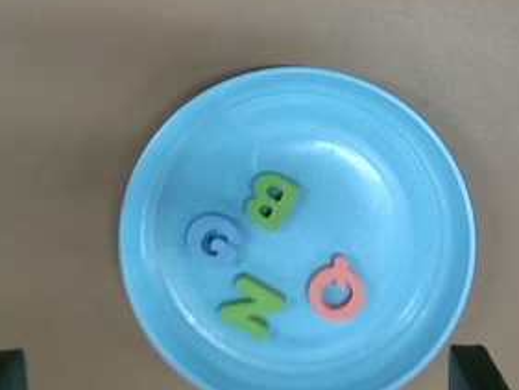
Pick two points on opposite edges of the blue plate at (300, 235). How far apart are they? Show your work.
True size: about 19.7 cm
Edges: (120, 243), (475, 243)
Size in pixels = 475 - 120 = 355 px
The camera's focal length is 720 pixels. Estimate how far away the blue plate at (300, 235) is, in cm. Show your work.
Depth = focal length * true size / size in pixels = 720 * 19.7 / 355 = 40.0 cm
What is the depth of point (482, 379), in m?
0.129
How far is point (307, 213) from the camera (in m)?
0.415
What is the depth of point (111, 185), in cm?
42.4
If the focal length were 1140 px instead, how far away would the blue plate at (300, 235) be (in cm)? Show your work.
Depth = focal length * true size / size in pixels = 1140 * 19.7 / 355 = 63.3 cm
